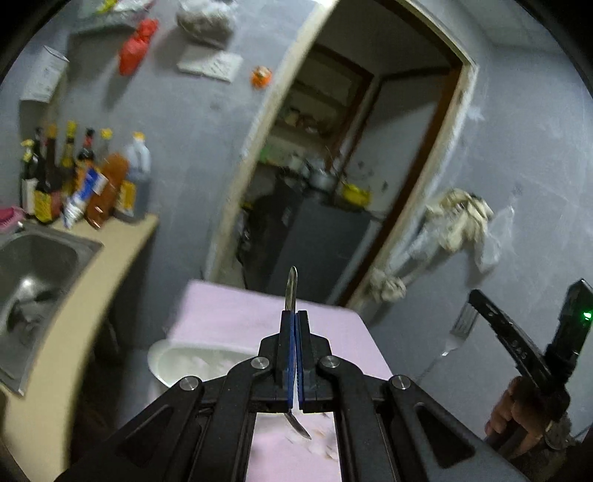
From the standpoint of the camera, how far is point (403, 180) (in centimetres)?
117.6

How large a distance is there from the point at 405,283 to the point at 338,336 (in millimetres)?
588

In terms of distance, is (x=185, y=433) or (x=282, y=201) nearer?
(x=185, y=433)

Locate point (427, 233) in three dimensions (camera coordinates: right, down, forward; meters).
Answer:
(0.536, -0.101, 0.795)

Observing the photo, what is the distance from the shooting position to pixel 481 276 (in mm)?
640

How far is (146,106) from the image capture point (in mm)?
446

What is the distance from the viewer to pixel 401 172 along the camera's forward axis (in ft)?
3.903

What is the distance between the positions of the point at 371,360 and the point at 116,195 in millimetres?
786

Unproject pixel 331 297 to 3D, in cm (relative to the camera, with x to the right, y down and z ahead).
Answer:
(26.7, 27.1, 154.2)

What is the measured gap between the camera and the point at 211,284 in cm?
49.1

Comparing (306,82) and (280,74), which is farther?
(306,82)

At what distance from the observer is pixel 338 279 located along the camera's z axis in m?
1.511

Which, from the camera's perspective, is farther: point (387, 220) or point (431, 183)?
point (387, 220)

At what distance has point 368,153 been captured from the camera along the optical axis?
1532 mm

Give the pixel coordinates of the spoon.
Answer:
(291, 287)

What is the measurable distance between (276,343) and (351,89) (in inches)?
89.41

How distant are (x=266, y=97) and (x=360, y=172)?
121.5cm

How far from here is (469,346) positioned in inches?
24.15
